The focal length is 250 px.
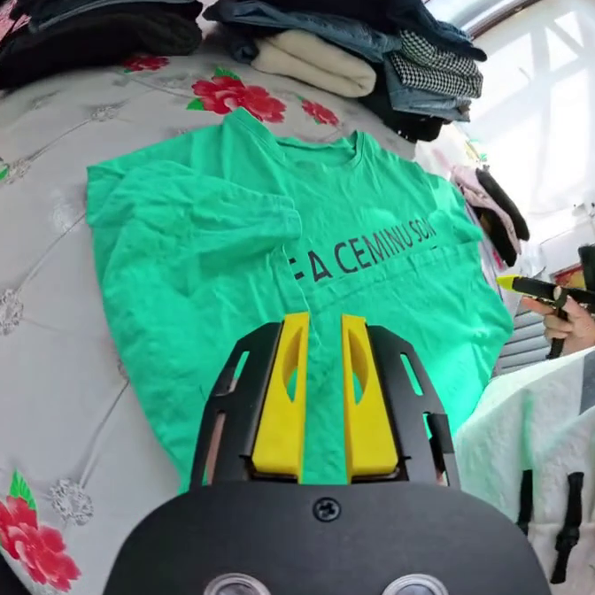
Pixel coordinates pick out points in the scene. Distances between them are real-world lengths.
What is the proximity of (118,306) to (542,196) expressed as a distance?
2412mm

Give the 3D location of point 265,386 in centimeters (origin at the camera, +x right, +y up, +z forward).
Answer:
(-1.2, -3.1, 8.3)

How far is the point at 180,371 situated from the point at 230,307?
71 mm

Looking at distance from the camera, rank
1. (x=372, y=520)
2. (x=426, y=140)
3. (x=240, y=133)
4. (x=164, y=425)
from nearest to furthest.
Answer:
1. (x=372, y=520)
2. (x=164, y=425)
3. (x=240, y=133)
4. (x=426, y=140)

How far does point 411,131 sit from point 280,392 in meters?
0.80

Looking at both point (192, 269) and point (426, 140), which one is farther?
point (426, 140)

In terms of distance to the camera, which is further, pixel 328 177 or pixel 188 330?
pixel 328 177

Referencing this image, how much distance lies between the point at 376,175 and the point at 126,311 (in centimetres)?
41.4

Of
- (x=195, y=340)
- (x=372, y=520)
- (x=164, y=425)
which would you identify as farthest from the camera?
(x=195, y=340)

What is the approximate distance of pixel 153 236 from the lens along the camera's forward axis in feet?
0.54

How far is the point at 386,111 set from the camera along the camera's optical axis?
526mm

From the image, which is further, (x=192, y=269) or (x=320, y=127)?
(x=320, y=127)

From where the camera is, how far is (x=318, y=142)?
366 millimetres

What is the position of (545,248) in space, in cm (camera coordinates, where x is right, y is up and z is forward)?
(198.6, 45.7, 134.7)

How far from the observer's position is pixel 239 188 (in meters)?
0.23

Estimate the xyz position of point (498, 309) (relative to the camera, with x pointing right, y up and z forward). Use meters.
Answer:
(0.444, -0.019, 0.438)

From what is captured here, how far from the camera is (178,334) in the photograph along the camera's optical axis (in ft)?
0.49

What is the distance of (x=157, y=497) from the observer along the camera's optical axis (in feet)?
0.40

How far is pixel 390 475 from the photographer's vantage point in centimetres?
5.4

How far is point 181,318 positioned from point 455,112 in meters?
0.86

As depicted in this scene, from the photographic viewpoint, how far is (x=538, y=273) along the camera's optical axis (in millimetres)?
1240

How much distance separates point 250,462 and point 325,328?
175mm

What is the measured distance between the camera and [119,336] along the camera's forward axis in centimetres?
13.7
